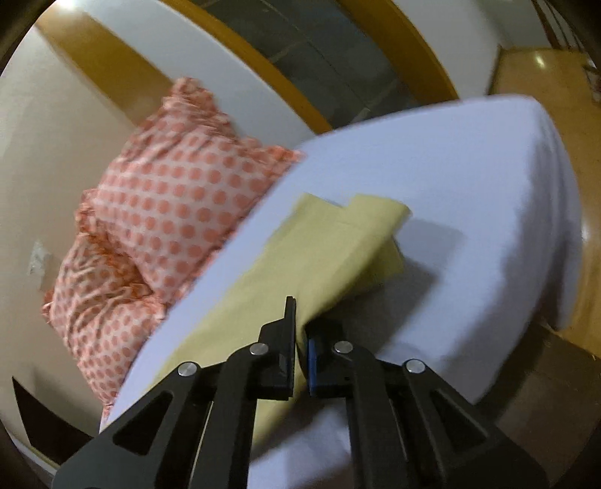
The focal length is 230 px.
Operator: What is the distance between the camera and the surface at (x=281, y=190)?
a: 230 mm
b: 396 mm
c: 134 mm
Robot: b
Operator: Based on this photo, what's the distance between the surface at (x=281, y=190) and the surface at (x=431, y=193)?
a: 292 mm
b: 200 mm
Robot: a
Operator: I want the one farther from the camera, the surface at (x=305, y=68) or the surface at (x=367, y=378).
a: the surface at (x=367, y=378)
b: the surface at (x=305, y=68)
Robot: b
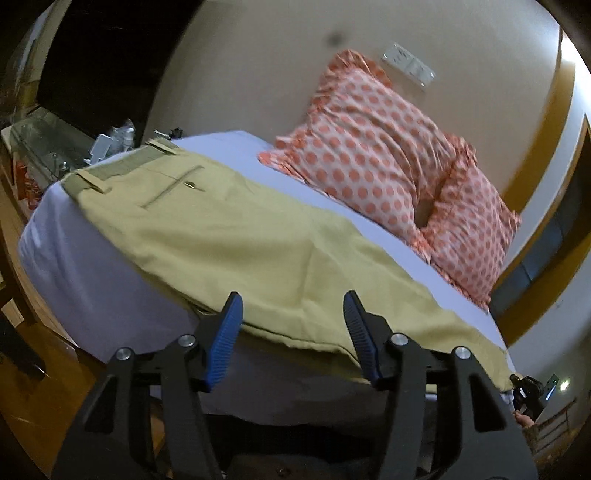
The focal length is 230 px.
Operator: What is the distance between the camera and the surface at (x=324, y=226)?
a: 463 mm
b: 301 mm
c: 128 mm
d: 196 mm
Robot: b
Operator: Based on this photo, what's the distance between the surface at (x=113, y=226) and the surface at (x=291, y=239)?
a: 92 mm
b: 163 mm
Robot: b
Operator: I want the one farther from the camera, the surface at (x=258, y=82) or the surface at (x=291, y=239).
a: the surface at (x=258, y=82)
b: the surface at (x=291, y=239)
Robot: a
